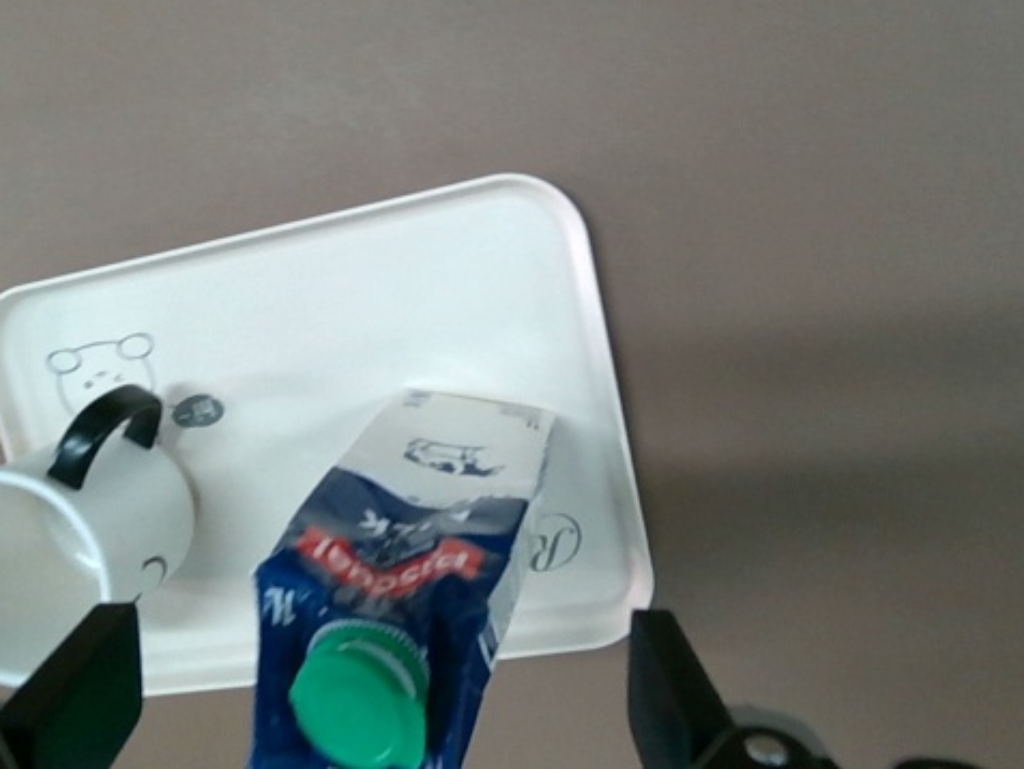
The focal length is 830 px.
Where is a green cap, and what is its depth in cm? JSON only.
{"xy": [359, 694], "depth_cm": 19.2}
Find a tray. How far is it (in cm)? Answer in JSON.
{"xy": [273, 336], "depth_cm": 39.6}
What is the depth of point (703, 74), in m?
0.345
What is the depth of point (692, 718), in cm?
11.4
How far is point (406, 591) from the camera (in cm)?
21.8
